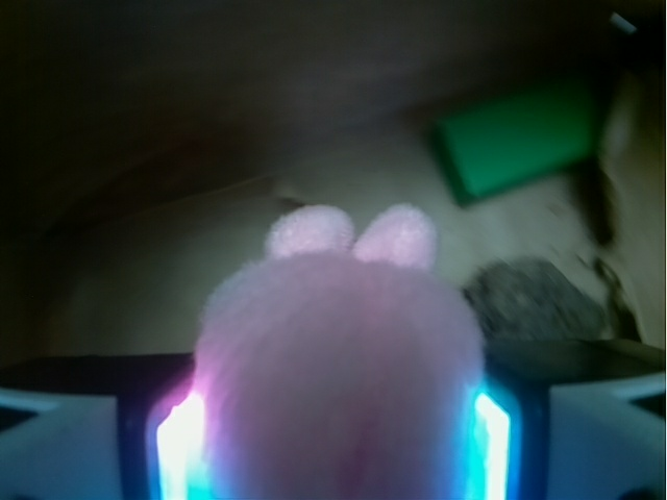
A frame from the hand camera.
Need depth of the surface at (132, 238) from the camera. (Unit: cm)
15.2cm
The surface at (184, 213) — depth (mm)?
152mm
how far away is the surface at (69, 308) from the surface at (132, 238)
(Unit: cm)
4.3cm
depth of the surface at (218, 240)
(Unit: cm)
14.8cm
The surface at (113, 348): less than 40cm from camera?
Yes
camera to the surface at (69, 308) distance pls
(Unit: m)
0.148m
